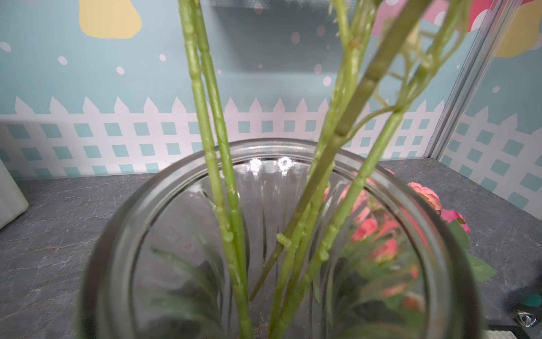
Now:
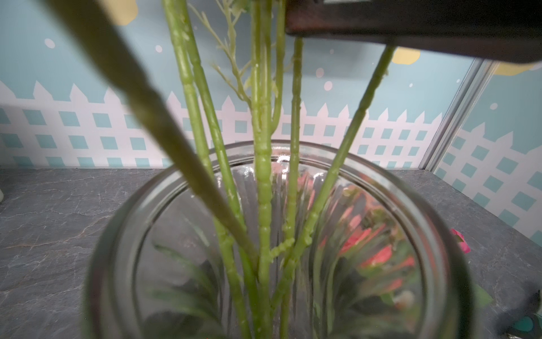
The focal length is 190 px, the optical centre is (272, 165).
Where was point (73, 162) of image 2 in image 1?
[88, 170]
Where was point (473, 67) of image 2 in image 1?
[473, 51]
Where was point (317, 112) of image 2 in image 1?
[318, 107]
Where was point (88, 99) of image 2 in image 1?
[100, 110]
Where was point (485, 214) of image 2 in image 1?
[493, 198]
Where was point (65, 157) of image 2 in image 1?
[81, 166]
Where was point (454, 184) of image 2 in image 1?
[460, 170]
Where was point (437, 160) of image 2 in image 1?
[442, 147]
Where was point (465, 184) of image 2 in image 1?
[471, 170]
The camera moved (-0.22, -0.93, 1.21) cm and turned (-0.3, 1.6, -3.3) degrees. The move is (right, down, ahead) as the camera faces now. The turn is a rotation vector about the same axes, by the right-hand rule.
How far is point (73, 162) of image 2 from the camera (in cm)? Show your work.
Same point in image 1: (88, 170)
Lens distortion: small
Without the rotation = (88, 170) rotated by (0.3, -1.6, 3.3) degrees = (77, 158)
Parallax in x = 77 - 73 = 4 px, too small to triangulate
Estimated depth ≈ 44.7 cm
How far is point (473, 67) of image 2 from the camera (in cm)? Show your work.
Same point in image 1: (473, 51)
Lens distortion: small, but non-square pixels can throw off triangulation
Estimated depth ≈ 49.6 cm
